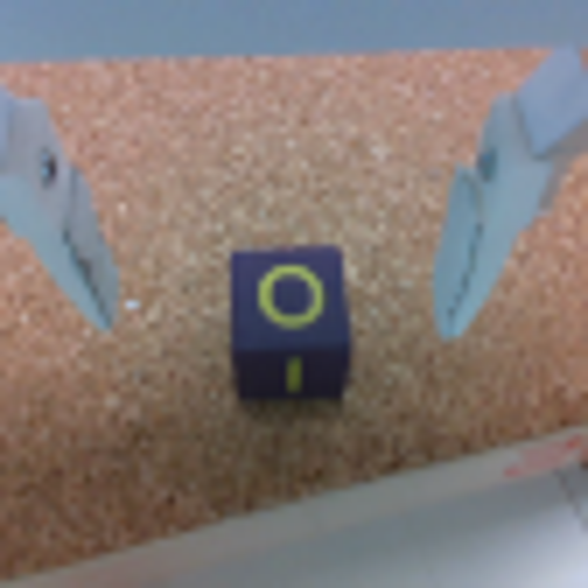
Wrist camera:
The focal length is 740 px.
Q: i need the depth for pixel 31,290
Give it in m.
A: 0.254
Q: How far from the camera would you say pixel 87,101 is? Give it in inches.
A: 11.9
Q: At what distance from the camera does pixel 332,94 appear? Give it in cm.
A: 30.9
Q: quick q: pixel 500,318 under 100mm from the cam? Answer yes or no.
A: No
